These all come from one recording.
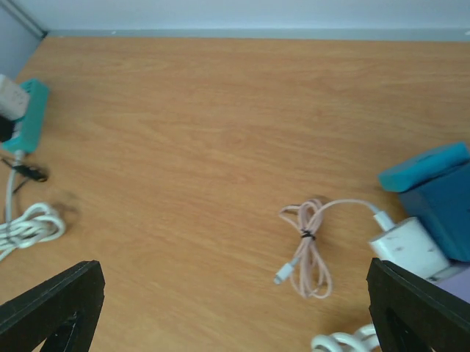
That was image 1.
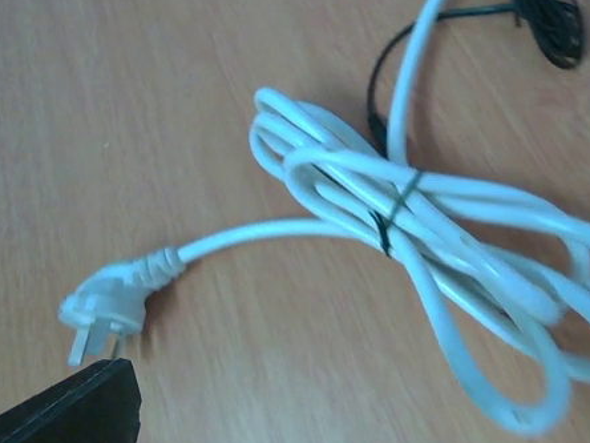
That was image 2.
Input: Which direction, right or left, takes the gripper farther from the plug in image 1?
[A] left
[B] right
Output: A
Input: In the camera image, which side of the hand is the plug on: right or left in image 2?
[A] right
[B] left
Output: B
